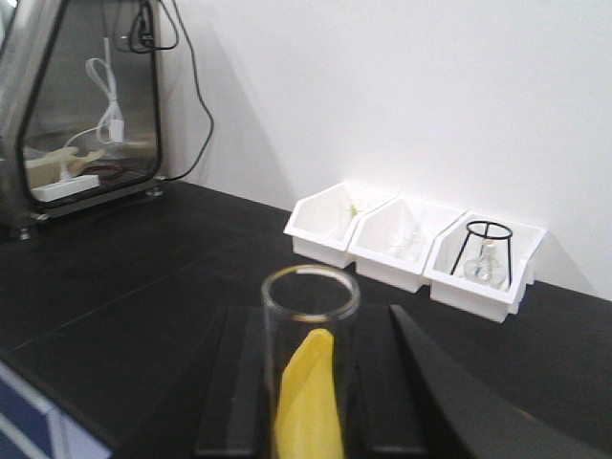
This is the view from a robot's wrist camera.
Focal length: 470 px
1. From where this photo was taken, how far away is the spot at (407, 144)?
1059 mm
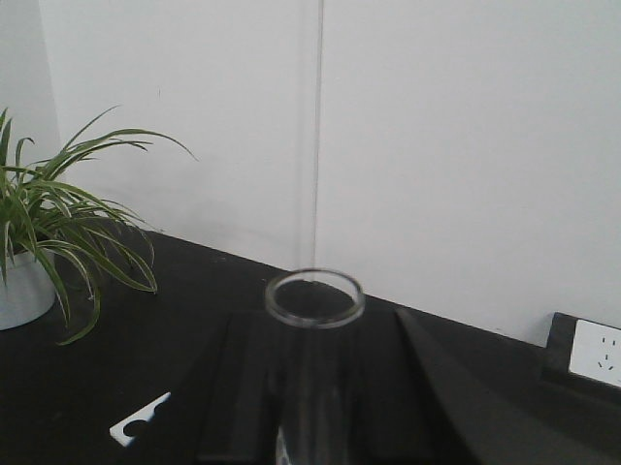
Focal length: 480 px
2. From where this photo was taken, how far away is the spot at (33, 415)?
597 mm
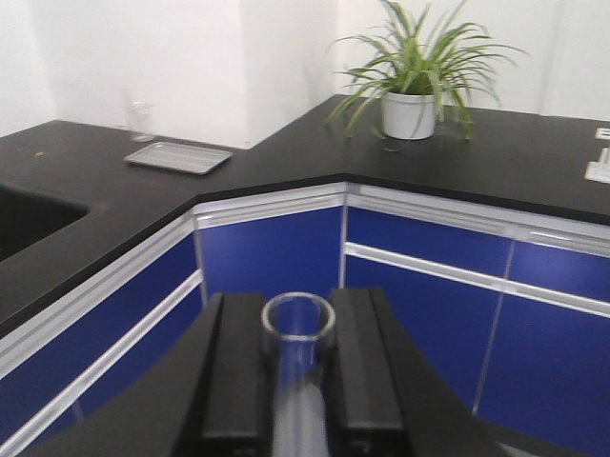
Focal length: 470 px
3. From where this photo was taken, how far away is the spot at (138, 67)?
1282 mm
